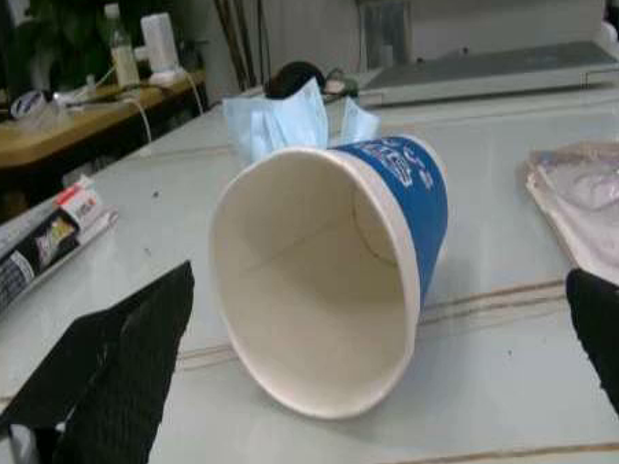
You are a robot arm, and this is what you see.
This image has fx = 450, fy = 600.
In this image, the depth of the crumpled light-blue tissue near [290, 113] is roughly 38.9 cm.
The distance between the camera and pixel [58, 389] comes out to 7.5 cm.
Measured from the camera, the closer of pixel [262, 50] and pixel [512, 76] is pixel [512, 76].
Of pixel [350, 446] and pixel [203, 164], the camera is closer to pixel [350, 446].
The depth offset of pixel [66, 67] relative to pixel [111, 109] is 111.6 cm.
The estimated distance from the crumpled light-blue tissue near [290, 113] to pixel [111, 109] is 100.4 cm.
